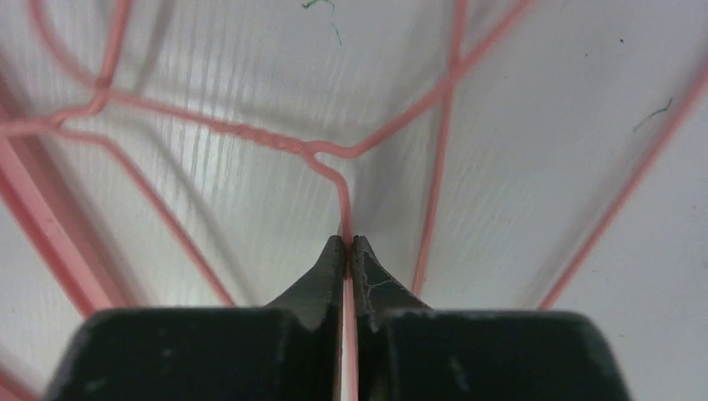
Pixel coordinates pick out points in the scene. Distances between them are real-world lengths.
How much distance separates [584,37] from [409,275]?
4.57 inches

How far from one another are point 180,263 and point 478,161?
13.5 centimetres

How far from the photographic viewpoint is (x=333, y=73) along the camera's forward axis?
0.132 meters

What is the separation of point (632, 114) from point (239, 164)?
0.517ft

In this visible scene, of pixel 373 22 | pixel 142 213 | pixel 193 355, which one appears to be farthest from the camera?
pixel 142 213

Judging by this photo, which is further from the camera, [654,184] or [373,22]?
[654,184]

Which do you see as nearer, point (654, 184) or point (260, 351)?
point (260, 351)

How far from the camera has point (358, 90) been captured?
0.443 feet

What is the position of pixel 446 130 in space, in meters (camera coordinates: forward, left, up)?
(0.142, -0.037, 0.028)

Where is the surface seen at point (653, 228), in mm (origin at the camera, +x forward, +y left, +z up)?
(162, -136, -12)

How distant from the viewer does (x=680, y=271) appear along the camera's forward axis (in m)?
0.171

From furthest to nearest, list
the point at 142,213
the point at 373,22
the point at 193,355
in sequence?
the point at 142,213
the point at 373,22
the point at 193,355

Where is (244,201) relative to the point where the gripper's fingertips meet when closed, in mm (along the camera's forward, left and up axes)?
(0, 43, 17)

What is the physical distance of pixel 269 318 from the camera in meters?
0.034

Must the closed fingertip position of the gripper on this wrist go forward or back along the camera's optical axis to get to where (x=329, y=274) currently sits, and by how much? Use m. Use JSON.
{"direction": "back", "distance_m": 0.050}

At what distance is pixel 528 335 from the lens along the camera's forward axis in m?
0.033

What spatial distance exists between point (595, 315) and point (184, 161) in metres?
0.205

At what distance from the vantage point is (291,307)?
0.077m

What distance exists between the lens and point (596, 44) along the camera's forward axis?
0.132 m

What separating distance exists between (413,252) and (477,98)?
0.229 feet

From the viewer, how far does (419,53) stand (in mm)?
131

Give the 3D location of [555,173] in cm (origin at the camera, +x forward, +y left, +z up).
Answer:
(15.0, -8.5, 1.2)

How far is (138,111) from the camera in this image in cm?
13.5

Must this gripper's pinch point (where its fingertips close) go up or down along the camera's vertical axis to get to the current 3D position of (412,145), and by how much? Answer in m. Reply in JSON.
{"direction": "up", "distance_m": 0.039}

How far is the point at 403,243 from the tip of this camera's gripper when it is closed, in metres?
0.026
